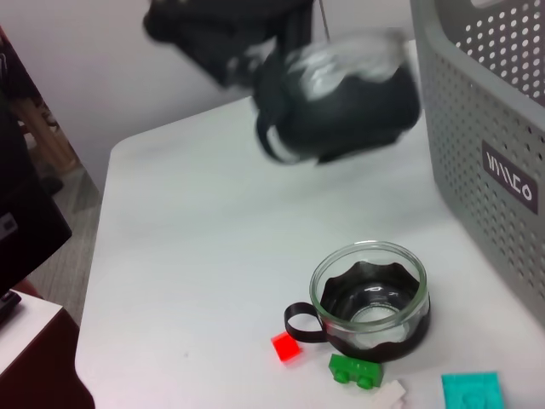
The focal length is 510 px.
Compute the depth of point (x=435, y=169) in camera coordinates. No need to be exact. 43 centimetres
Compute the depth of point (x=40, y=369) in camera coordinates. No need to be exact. 77 centimetres
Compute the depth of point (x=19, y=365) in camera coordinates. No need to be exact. 74 centimetres
